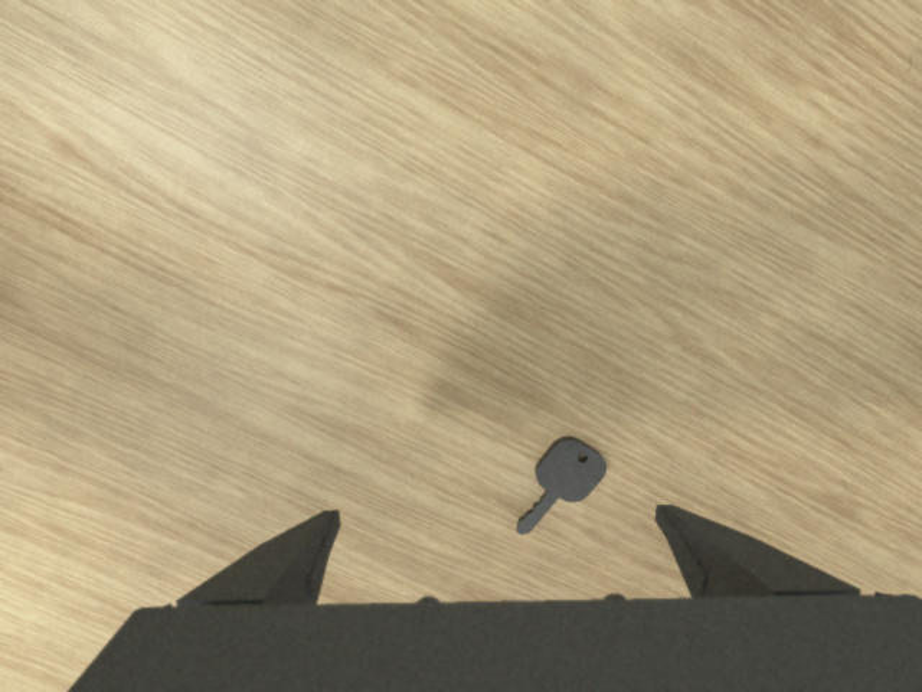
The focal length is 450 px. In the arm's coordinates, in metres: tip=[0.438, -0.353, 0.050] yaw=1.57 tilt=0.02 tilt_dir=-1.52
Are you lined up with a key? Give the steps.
Key: pixel (564, 477)
Where the gripper would land: (490, 445)
Gap right in the image ≈ 0.029 m
Gap up in the image ≈ -0.012 m
Image right, in the arm's axes = (cos(yaw), sin(yaw)) = (cos(1.57), sin(1.57)) = (0.001, 1.000)
Image up, in the arm's axes = (-sin(yaw), cos(yaw)) = (-1.000, 0.001)
Move = gap right · image right + gap up · image up = 0.029 · (0.001, 1.000) + (-0.012) · (-1.000, 0.001) = (0.012, 0.029) m
New position = tip + move = (0.438, -0.353) + (0.012, 0.029) = (0.450, -0.324) m
Length of the move = √(0.012² + 0.029²) = 0.031 m
Lined up (within 0.02 m)? 0.031 ≥ 0.02, so no
